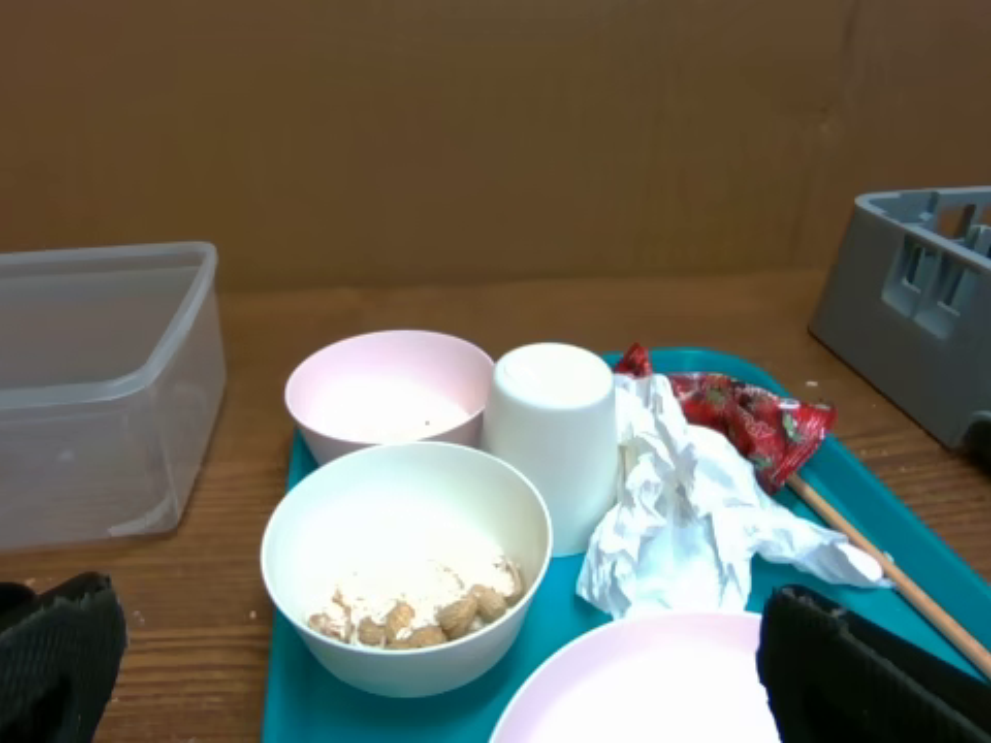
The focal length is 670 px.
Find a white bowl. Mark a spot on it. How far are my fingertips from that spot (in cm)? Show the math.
Where the fingertips would meet: pixel (437, 611), depth: about 9.5 cm
White bowl: pixel (403, 494), depth: about 32.3 cm
Ahead = object depth - fingertip depth = 32.3 - 9.5 = 22.8 cm
Right of the fingertips: about -1.9 cm
Down from the fingertips: about 2.4 cm
Distance = sqrt(ahead^2 + right^2 + down^2) = sqrt(22.8^2 + (-1.9)^2 + 2.4^2) = 23.0 cm
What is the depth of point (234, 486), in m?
0.38
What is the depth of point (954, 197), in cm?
47.1
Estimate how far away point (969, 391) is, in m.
0.38
